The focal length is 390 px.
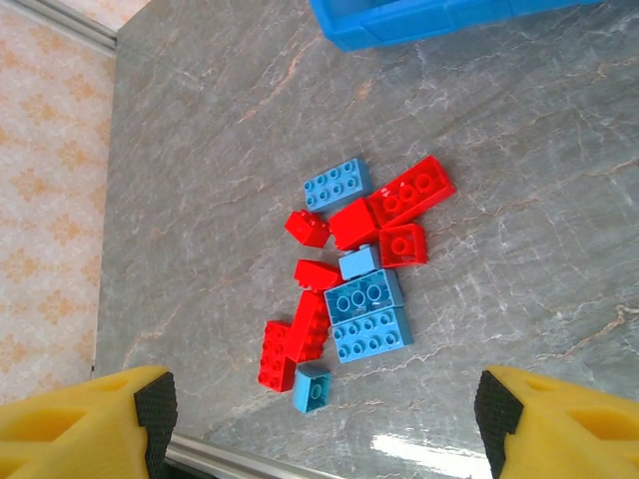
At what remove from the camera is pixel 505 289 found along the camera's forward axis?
0.931 ft

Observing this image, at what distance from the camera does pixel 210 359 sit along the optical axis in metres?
0.470

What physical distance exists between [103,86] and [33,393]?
59.4 cm

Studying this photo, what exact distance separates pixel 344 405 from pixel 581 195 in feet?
0.837

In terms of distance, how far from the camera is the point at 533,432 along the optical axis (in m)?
0.070

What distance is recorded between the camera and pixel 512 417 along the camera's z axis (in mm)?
77

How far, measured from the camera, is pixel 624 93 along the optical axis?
25.5 cm

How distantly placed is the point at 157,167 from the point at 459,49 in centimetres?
46.7

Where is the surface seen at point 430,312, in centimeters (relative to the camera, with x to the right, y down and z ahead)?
(8.7, 6.2, 31.5)

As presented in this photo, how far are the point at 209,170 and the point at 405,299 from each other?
32.5 cm

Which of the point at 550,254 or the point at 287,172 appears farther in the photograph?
the point at 287,172

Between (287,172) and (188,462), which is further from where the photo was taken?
(188,462)

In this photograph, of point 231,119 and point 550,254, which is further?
point 231,119

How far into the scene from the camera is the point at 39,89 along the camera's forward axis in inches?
27.77

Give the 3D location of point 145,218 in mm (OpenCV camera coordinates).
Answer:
(-278, -28, 605)

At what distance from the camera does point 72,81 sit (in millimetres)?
752

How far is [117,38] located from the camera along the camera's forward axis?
76.5cm

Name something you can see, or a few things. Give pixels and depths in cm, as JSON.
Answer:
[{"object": "table", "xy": [549, 200], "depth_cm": 27.3}, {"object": "bin", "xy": [419, 20], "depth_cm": 30.2}]
